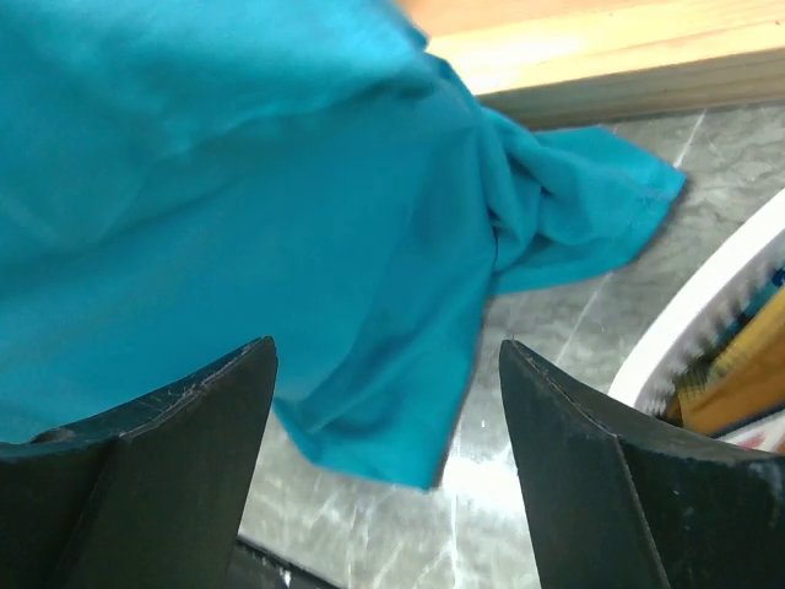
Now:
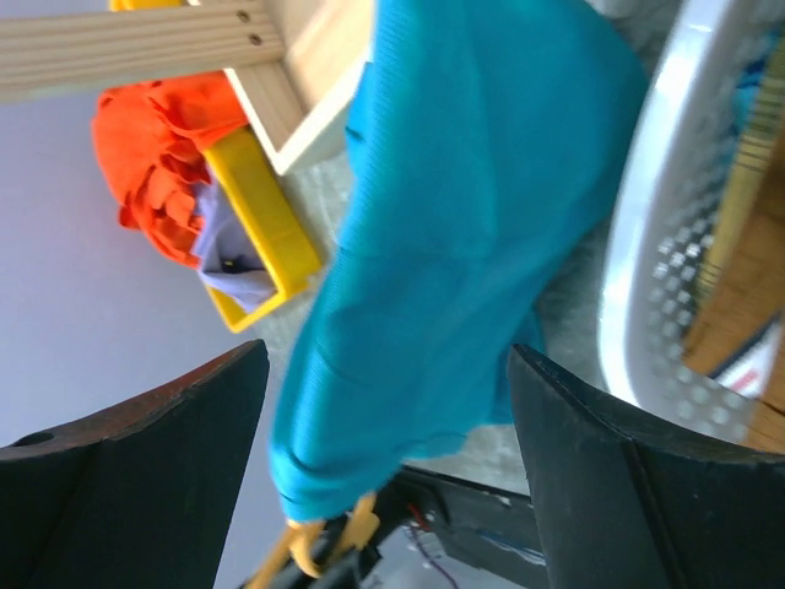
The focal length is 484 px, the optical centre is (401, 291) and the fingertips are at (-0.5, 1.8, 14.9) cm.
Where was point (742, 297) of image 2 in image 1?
[777, 371]
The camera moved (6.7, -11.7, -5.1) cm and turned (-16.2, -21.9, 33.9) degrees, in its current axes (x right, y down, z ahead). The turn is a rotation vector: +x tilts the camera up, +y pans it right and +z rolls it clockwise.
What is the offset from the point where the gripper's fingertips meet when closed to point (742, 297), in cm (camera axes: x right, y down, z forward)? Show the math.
In image 1: (777, 371)
Lens distortion: small
Corrected for the turn = (777, 371) rotated by (16.2, 21.9, -33.9) degrees = (1192, -213)
Disparity in y = -213 - 297 = -510 px
Pixels from centre = -213 - 291 = -504 px
Depth = (focal length * move down - pixels from centre * move ahead) / disparity = (484 * (-11.7) - (-504) * (-5.1)) / (-510) = (-5662.8 - 2570.4) / (-510) = -8233.2 / (-510) = 16.1 cm
Right of the camera ≈ 11.5 cm
Down from the camera ≈ 0.2 cm
From the fingertips = (right, down, depth) - fingertips = (11.5, 0.2, 16.1) - (-0.5, 1.8, 14.9) = (12.0, -1.6, 1.2) cm
Between the fingers? no
